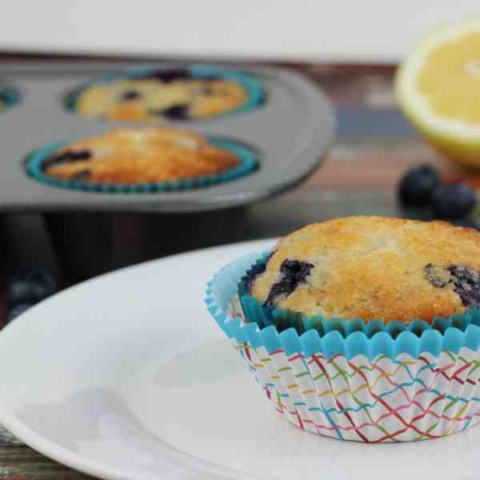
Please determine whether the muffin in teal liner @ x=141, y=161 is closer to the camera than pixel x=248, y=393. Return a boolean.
False

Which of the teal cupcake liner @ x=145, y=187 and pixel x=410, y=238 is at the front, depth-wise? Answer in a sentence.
The teal cupcake liner @ x=145, y=187 and pixel x=410, y=238 differ in depth, and the closer of them is pixel x=410, y=238.

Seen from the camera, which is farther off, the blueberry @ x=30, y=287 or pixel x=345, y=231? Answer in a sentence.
For the blueberry @ x=30, y=287 versus pixel x=345, y=231, the deeper object is the blueberry @ x=30, y=287.

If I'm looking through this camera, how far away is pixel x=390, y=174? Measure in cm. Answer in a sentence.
Pixel x=390, y=174 appears at a camera distance of 58 cm.

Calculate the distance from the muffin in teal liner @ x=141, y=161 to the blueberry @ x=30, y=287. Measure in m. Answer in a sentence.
Between the muffin in teal liner @ x=141, y=161 and the blueberry @ x=30, y=287, the distance is 0.06 m.

